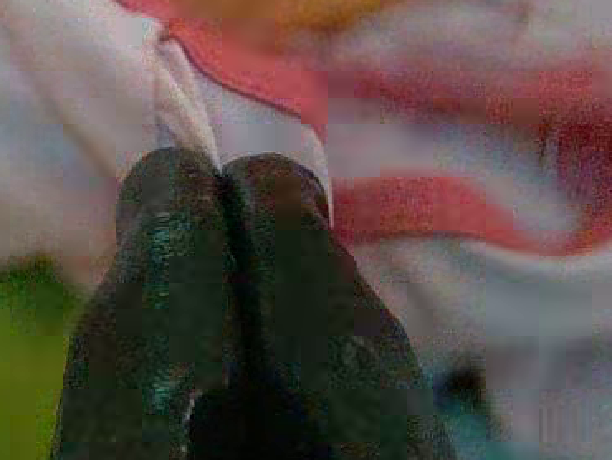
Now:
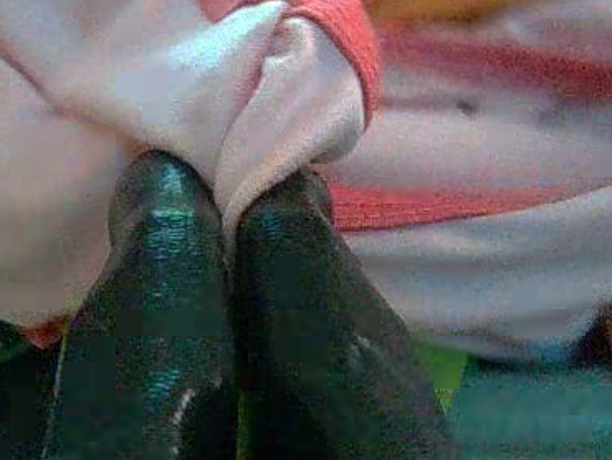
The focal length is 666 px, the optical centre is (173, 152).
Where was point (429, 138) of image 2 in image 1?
hidden
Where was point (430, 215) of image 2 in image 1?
hidden
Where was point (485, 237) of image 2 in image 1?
hidden
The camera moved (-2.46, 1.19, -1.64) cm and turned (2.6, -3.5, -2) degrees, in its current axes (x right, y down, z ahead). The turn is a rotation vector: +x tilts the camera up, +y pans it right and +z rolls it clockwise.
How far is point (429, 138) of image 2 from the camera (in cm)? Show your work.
Match in image 1: hidden, so can't triangulate
Depth by eye ≈ 12.8 cm
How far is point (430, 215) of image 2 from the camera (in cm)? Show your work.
Match in image 1: hidden, so can't triangulate
Depth by eye ≈ 12.2 cm
